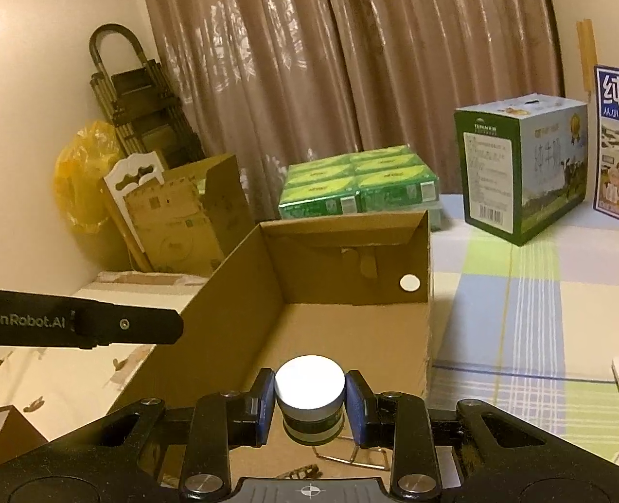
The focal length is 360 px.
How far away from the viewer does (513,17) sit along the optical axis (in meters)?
1.03

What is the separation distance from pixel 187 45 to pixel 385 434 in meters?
2.05

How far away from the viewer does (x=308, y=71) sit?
1.49 metres

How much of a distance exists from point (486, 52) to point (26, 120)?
1901mm

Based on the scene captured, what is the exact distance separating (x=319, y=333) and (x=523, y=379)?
0.25m

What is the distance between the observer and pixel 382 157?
70.2 cm

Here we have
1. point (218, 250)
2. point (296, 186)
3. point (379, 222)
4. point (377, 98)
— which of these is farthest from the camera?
point (377, 98)

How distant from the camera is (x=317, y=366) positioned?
0.13 meters

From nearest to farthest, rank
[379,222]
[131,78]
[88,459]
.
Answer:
[88,459] → [379,222] → [131,78]

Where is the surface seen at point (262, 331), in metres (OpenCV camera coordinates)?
(-0.059, 0.100, 0.449)

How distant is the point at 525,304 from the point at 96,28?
6.941 ft

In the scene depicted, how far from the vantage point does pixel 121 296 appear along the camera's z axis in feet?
4.21

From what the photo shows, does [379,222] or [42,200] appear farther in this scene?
[42,200]

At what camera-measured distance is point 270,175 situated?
1.86 metres

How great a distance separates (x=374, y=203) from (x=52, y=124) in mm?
1540

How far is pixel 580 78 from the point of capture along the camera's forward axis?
0.81 metres

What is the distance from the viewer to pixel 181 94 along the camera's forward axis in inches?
72.48

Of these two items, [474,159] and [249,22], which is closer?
[474,159]

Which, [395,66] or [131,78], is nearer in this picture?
[395,66]

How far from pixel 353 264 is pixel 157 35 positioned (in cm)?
198.0

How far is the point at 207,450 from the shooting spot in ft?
0.21

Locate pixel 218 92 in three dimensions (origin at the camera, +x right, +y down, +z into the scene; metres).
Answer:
(-0.468, -0.834, 1.720)

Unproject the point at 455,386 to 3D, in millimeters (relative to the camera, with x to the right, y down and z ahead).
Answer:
(147, 132, 325)
